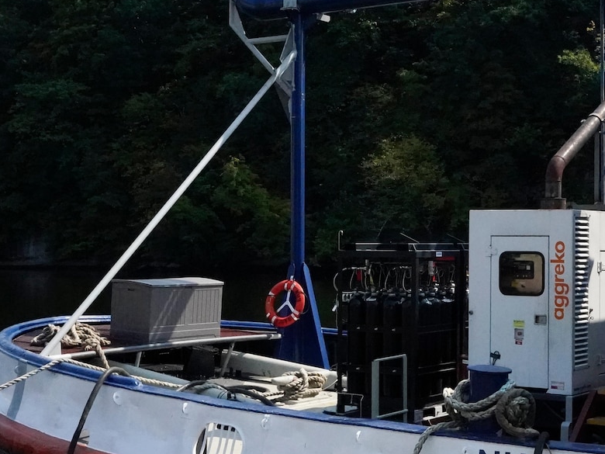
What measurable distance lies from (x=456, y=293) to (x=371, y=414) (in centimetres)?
124

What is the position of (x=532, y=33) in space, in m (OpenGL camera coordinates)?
(8.13, 6.82, -39.47)

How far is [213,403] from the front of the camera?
27.7ft

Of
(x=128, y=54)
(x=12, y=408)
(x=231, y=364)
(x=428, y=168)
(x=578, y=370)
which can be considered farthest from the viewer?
(x=128, y=54)

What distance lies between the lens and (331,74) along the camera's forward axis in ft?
152

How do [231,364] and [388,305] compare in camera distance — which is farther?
[231,364]

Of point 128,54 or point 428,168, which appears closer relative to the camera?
point 428,168

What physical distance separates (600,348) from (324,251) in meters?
33.1

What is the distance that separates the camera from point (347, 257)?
30.0 ft

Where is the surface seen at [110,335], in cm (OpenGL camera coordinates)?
(-211, -119, -1246)

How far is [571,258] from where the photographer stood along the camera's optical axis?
7.39 metres

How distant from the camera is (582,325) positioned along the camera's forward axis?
7618mm

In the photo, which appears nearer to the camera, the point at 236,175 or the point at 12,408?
the point at 12,408

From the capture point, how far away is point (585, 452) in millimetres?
6459

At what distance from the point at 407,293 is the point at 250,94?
130 feet

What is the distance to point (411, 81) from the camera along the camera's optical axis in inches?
1683

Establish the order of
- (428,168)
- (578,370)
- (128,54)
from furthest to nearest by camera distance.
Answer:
(128,54), (428,168), (578,370)

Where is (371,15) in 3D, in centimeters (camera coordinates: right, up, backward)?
(283, 869, -4613)

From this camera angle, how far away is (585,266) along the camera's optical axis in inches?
297

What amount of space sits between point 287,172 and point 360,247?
3667 cm

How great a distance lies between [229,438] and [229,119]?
4244 centimetres

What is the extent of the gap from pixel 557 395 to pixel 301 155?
5462 millimetres

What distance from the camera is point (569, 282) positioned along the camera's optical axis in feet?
24.3
